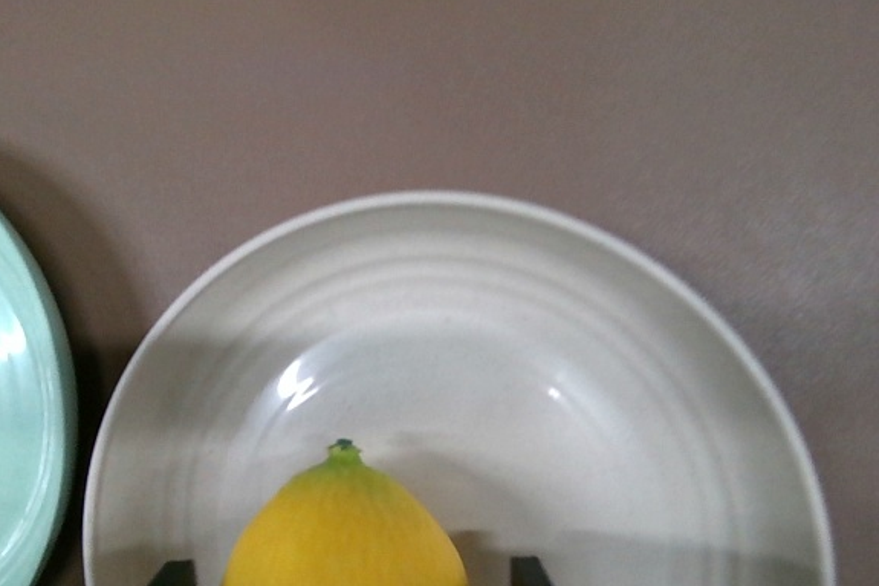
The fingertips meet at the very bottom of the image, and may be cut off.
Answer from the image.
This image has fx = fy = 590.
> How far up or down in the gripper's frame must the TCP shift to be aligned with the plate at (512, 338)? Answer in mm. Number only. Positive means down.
-64
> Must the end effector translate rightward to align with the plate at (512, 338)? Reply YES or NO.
YES
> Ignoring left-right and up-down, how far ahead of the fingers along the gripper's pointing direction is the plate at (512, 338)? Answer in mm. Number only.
11
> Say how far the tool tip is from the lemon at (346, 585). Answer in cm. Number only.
4.1
